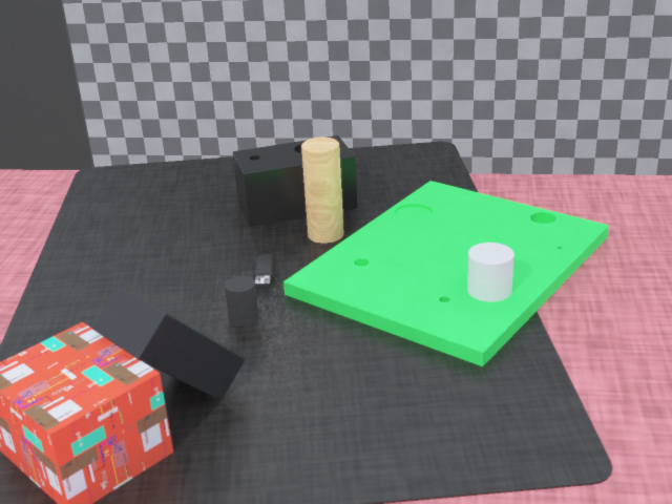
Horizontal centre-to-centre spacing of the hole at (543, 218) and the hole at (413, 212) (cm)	11.2
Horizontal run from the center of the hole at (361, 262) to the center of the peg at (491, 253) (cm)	10.8
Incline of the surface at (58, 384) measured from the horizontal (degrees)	0
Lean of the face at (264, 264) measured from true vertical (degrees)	89
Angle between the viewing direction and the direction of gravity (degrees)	61
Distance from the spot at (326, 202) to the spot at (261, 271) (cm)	8.4
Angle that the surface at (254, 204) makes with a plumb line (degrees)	0
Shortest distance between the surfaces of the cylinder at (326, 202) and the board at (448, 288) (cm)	1.6
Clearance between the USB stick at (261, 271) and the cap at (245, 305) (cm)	3.0
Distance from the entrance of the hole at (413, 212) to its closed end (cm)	0.3
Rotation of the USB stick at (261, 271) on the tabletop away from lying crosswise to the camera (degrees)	90
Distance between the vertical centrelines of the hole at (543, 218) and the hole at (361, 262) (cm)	17.1
